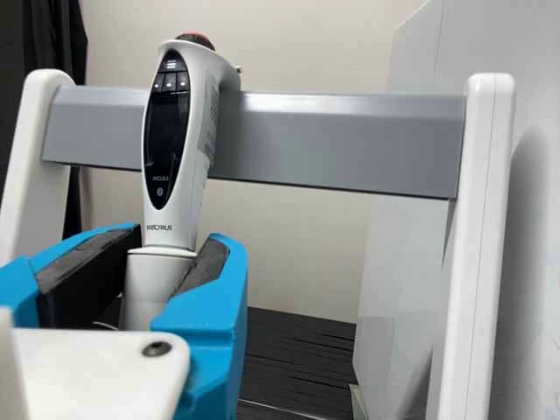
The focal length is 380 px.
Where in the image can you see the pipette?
(176, 141)

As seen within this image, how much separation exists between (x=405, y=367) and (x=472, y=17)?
28.6 cm

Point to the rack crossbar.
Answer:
[350, 144]

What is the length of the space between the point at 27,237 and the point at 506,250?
282mm

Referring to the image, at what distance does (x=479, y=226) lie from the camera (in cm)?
17.7

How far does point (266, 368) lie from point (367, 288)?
22.2 centimetres

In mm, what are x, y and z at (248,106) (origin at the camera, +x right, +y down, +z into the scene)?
(-17, -58, 211)

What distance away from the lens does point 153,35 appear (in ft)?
3.076

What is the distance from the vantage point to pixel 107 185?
3.363ft

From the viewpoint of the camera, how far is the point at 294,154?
0.671 feet

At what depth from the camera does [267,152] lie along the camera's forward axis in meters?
0.208

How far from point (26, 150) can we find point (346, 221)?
0.680m

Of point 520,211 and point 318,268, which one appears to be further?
point 318,268

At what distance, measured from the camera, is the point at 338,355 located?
2.068 feet

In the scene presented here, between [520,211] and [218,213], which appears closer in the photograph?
[520,211]

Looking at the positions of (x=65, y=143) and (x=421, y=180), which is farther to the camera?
(x=65, y=143)

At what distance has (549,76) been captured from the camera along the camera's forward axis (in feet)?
0.626

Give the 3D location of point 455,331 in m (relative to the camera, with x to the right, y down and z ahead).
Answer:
(0.080, 0.055, 0.175)

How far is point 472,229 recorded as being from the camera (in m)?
0.178
